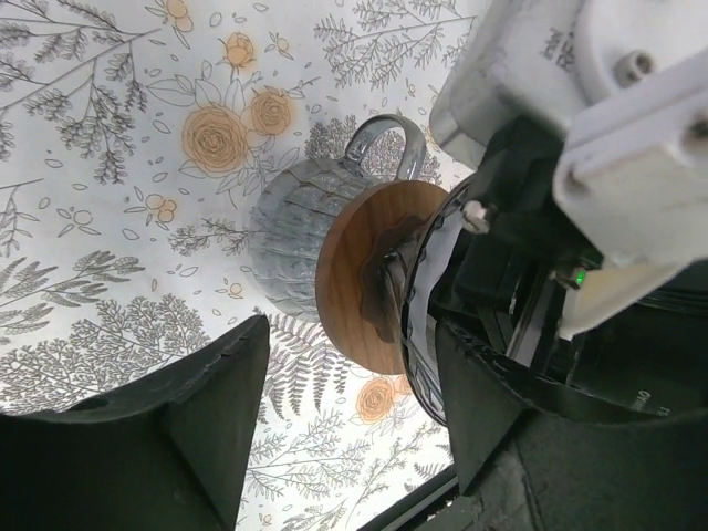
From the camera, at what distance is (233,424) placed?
10.7cm

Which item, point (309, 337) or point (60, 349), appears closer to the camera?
point (60, 349)

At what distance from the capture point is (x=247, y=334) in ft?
0.397

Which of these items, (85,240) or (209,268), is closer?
(85,240)

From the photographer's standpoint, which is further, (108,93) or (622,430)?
(108,93)

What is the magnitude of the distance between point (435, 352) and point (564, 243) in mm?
87

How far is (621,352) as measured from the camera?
0.121 m

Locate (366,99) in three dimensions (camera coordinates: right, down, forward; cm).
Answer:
(0.8, -12.5, 31.4)

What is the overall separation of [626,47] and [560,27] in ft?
0.034

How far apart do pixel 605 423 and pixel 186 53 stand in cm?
26.7

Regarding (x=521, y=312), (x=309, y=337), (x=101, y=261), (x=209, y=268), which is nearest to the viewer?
(x=521, y=312)

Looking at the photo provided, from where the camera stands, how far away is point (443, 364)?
0.135 meters

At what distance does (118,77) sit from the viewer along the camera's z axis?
0.226 meters

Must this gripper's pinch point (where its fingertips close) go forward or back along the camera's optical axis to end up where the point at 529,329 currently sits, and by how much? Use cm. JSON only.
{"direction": "back", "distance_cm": 4.1}

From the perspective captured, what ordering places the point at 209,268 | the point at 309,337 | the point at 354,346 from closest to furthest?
1. the point at 354,346
2. the point at 209,268
3. the point at 309,337

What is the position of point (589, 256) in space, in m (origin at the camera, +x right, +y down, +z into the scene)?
(0.037, -0.002, 0.067)

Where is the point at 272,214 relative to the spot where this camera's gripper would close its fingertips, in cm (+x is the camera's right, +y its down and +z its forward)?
(-5.1, -5.5, 12.7)

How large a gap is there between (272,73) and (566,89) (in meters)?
0.245

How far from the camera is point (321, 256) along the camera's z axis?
198 mm

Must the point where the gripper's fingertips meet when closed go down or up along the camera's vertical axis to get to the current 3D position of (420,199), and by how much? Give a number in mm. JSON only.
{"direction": "up", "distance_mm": 54}

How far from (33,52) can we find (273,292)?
17.8 cm

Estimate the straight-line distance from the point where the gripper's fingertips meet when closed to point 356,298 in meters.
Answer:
0.055

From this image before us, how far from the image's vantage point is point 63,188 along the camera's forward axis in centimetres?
22.0

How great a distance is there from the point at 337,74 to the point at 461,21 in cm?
13.5

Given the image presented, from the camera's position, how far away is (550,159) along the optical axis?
2.52 inches

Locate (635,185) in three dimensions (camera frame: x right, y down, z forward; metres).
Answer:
(0.033, -0.010, 0.051)

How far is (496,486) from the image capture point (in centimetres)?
8.6
